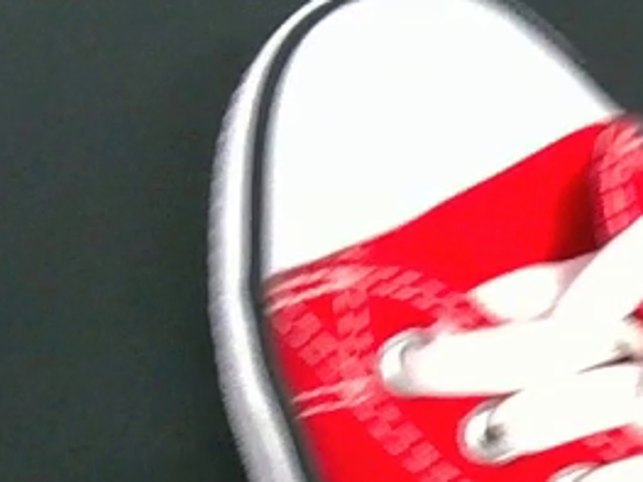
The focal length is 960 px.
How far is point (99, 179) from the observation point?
0.202m

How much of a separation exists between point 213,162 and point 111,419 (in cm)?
5.7

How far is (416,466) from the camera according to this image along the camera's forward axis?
5.52 inches

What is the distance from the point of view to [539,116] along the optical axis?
159 mm

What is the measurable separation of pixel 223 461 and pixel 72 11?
0.104 metres

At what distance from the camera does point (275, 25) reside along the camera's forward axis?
0.221 m

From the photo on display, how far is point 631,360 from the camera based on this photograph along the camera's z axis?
137mm

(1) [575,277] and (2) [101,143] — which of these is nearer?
(1) [575,277]

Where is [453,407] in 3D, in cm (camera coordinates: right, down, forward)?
(2.0, 2.5, 14.0)

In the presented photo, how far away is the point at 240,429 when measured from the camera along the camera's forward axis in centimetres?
16.1

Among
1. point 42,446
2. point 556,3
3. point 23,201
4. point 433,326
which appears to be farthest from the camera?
point 556,3

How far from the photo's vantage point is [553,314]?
0.464 feet

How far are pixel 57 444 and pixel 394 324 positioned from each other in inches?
2.74

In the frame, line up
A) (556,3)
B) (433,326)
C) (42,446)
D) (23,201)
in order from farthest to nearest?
(556,3) → (23,201) → (42,446) → (433,326)

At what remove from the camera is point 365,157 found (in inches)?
6.16

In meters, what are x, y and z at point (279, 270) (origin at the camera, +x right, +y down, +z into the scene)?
(-0.006, 0.005, 0.154)

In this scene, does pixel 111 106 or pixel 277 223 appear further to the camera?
pixel 111 106

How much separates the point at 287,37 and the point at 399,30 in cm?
1.9

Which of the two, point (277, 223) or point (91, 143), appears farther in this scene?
point (91, 143)

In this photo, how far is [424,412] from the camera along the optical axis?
0.464 ft

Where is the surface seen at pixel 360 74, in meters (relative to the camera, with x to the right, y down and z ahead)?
(0.007, -0.027, 0.163)

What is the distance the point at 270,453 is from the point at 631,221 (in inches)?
2.64
